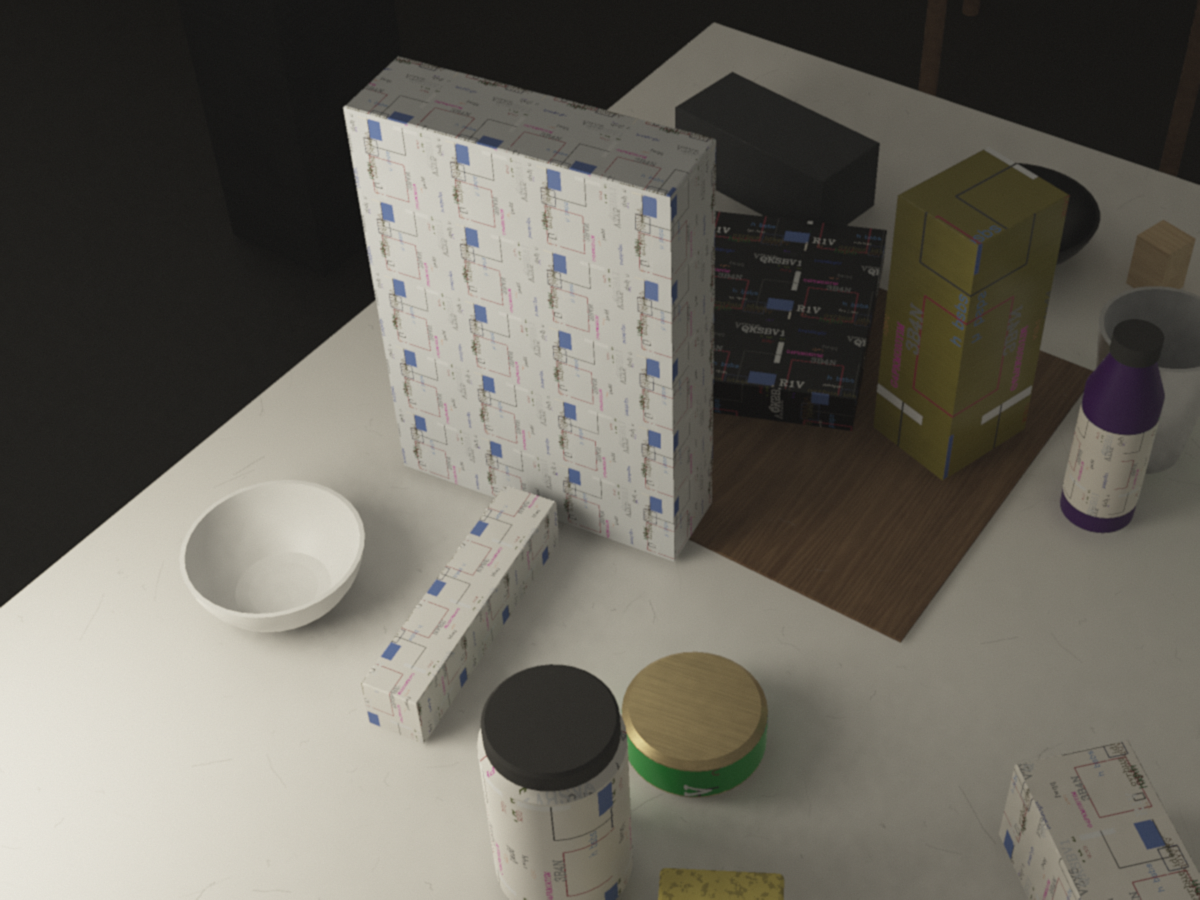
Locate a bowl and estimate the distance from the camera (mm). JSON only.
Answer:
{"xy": [273, 554], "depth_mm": 1124}

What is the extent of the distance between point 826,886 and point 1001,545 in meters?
0.283

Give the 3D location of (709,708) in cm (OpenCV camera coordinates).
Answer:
(6.3, 15.0, 98.6)

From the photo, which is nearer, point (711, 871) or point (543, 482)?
point (711, 871)

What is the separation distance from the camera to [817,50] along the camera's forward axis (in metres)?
2.896

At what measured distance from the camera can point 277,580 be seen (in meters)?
1.109

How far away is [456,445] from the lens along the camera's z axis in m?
1.137

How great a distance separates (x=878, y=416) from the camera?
3.865 ft

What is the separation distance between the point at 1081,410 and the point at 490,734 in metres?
0.452

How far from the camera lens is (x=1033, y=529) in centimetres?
112.1

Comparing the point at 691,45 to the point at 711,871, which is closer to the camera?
the point at 711,871

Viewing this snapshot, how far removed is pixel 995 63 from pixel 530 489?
1.975 metres

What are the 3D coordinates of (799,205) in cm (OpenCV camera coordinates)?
(15.6, -19.1, 133.1)

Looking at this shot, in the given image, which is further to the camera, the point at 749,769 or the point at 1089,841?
the point at 749,769

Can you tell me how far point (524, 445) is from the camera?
110.2 cm

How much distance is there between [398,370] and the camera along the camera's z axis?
111.2 cm

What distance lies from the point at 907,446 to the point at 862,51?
1.864 metres

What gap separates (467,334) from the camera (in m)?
1.055
